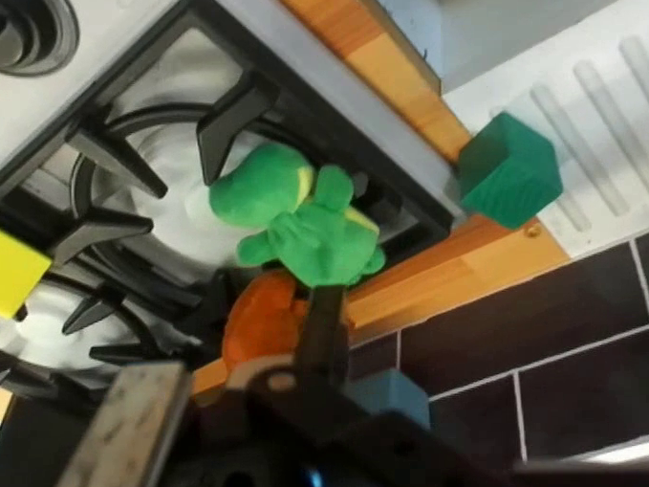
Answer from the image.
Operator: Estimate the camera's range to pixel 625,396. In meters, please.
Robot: About 0.268 m from the camera.
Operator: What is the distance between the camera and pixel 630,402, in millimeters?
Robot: About 266 mm.
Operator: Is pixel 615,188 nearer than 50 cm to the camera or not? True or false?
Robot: True
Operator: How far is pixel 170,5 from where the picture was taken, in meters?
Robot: Its depth is about 0.236 m.
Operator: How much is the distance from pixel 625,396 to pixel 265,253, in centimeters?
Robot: I'd say 15.3 cm.
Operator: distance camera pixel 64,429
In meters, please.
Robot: The depth is 0.440 m.
